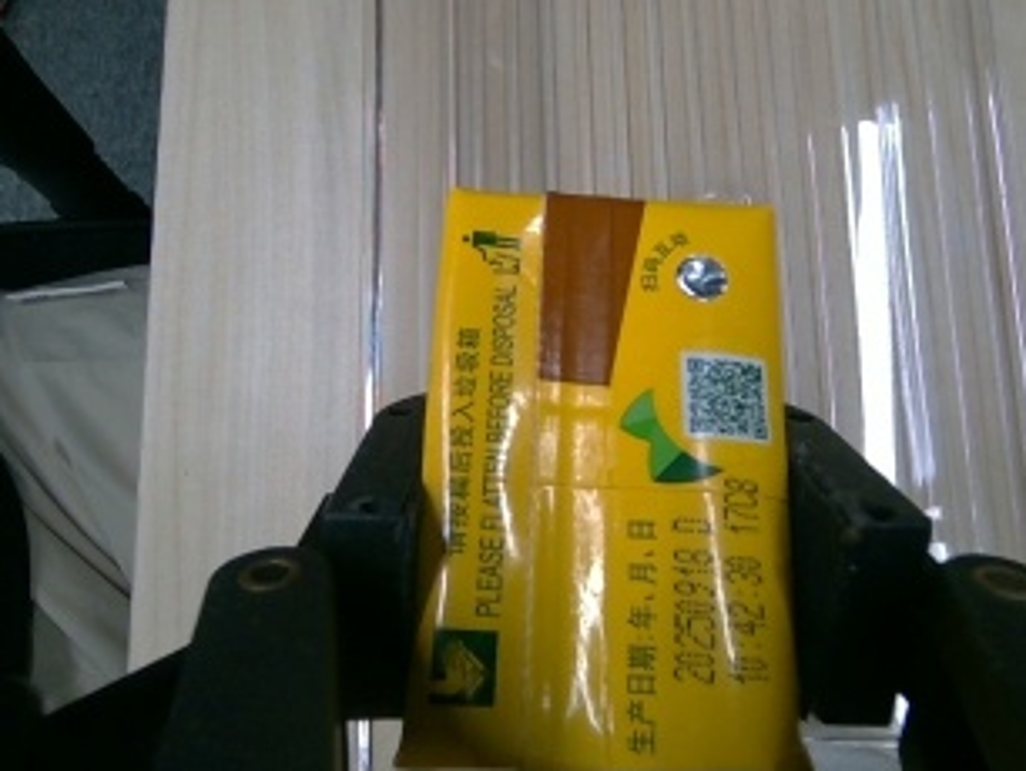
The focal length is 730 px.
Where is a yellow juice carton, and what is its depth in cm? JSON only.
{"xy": [605, 658], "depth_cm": 7.5}
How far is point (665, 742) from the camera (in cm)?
7.3
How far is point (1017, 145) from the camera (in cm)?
19.8
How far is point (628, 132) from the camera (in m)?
0.208
